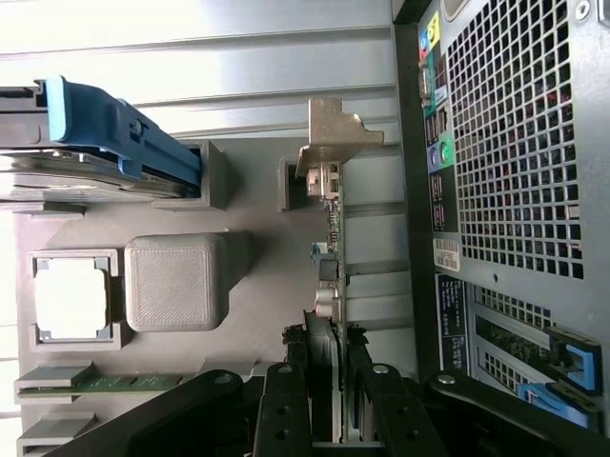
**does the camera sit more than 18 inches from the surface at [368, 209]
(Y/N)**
N.

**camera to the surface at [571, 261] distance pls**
~120 millimetres.

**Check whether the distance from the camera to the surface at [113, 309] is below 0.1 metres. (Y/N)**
N.

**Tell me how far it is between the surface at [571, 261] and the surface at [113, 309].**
~245 millimetres.

